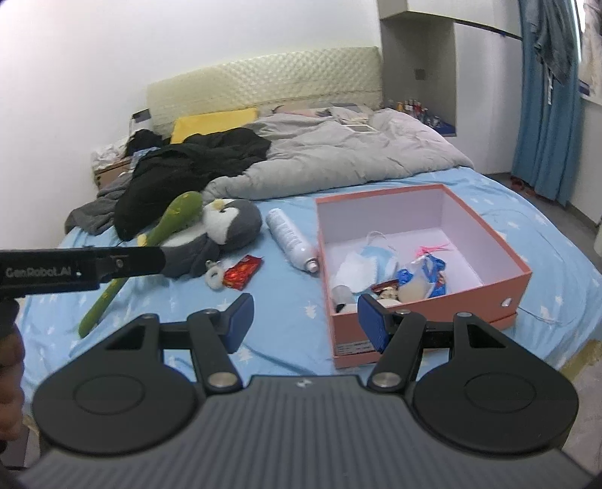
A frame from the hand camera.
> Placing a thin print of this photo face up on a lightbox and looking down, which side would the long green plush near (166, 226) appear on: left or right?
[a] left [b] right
a
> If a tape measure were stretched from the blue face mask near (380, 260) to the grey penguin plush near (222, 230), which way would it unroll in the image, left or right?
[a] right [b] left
b
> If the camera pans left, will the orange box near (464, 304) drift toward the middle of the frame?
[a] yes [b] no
b
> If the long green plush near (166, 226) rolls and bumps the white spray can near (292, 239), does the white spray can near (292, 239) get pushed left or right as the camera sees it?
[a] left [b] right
b
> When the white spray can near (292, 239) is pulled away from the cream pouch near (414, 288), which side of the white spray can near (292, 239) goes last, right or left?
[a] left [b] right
b
